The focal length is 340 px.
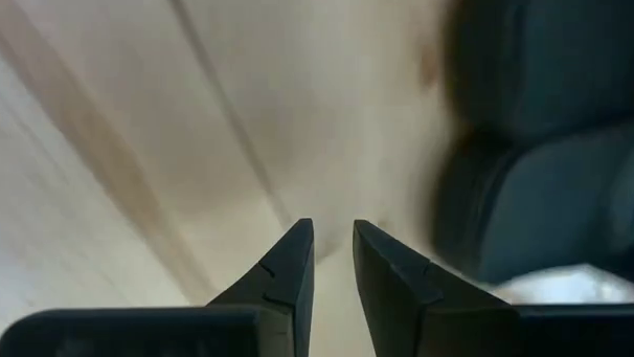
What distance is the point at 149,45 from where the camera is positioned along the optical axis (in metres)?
0.102

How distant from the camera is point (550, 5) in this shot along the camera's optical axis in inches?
5.49

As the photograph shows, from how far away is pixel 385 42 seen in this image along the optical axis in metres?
0.135

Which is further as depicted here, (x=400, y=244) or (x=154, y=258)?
(x=154, y=258)

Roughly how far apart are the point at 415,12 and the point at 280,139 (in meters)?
0.076

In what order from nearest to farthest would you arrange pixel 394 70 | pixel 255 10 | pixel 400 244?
pixel 400 244, pixel 255 10, pixel 394 70

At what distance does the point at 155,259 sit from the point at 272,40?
8.8 cm

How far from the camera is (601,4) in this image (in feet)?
0.485

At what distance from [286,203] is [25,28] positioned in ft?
0.316

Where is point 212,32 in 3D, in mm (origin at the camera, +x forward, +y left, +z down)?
(109, 34, -47)

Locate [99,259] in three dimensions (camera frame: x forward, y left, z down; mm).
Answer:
(113, 74, 27)

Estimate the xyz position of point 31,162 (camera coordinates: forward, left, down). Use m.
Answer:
(0.097, 0.084, -0.005)

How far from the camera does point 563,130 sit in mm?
164

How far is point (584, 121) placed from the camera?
16.6 cm

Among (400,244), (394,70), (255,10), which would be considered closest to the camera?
(400,244)

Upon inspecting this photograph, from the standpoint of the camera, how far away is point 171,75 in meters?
0.107

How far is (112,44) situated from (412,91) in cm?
11.4

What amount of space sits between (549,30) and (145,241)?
0.591ft

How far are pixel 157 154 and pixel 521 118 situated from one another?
0.153 m

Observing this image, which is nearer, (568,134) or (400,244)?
(400,244)

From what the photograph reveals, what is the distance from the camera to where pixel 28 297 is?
4.19 inches

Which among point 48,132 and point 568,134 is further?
point 568,134

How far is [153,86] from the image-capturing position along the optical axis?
106 millimetres
